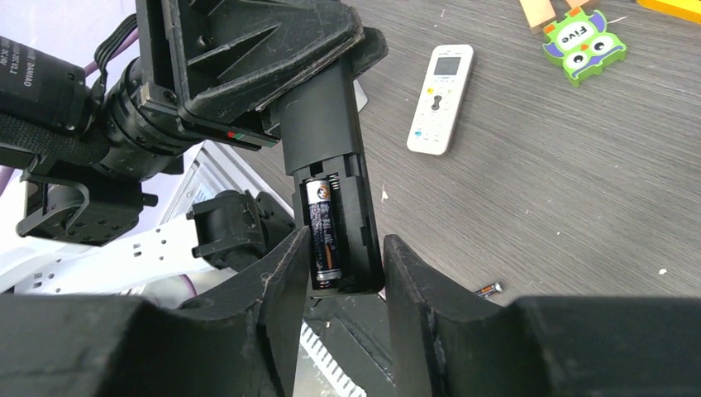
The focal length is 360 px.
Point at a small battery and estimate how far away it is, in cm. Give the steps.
Position in the image: (325, 243)
Opposite edges: (318, 179), (330, 287)
Apparent span = sqrt((330 - 318)**2 + (287 - 179)**2) = 109 px
Real span ~ 4.4 cm
Depth = focal length * real span / apparent span = 360 * 4.4 / 109 = 14.5 cm
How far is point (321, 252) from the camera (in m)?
0.14
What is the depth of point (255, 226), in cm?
41.9
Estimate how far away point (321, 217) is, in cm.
14.6
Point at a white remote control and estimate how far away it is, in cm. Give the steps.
Position in the image: (451, 57)
Opposite edges: (425, 153), (455, 44)
Apparent span = sqrt((455 - 425)**2 + (153 - 44)**2) = 113 px
Real span ~ 13.2 cm
Depth = focal length * real span / apparent span = 360 * 13.2 / 113 = 42.1 cm
